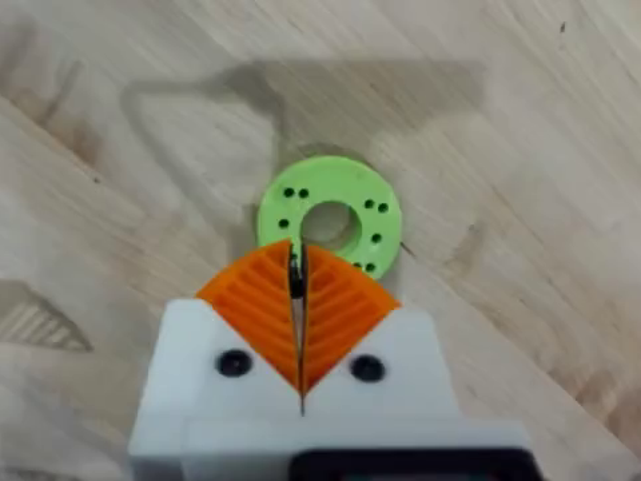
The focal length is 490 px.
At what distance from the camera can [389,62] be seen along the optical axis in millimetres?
293

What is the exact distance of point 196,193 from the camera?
0.299 m

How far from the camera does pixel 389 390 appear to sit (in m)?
0.131

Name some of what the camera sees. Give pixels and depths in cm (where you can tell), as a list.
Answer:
- lime-green disc (330, 222): 31.1 cm
- small dark screw (297, 278)

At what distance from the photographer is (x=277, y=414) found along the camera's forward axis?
4.80 inches

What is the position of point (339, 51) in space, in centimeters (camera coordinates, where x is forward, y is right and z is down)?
(28.8, 1.1, -11.2)

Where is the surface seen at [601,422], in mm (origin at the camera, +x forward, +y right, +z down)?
(385, 213, 138)

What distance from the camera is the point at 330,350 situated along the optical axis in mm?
149

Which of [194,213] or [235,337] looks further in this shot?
[194,213]

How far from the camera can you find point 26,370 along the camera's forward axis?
316 mm

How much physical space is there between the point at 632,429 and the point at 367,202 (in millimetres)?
283

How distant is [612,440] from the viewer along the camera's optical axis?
0.390 m

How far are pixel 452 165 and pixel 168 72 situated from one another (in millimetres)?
182

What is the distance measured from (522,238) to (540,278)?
3.3 cm

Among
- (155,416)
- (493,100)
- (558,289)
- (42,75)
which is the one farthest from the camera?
(558,289)

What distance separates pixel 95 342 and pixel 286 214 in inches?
6.13

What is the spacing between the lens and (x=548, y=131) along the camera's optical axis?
31.8 cm

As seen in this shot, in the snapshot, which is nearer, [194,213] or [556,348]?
[194,213]
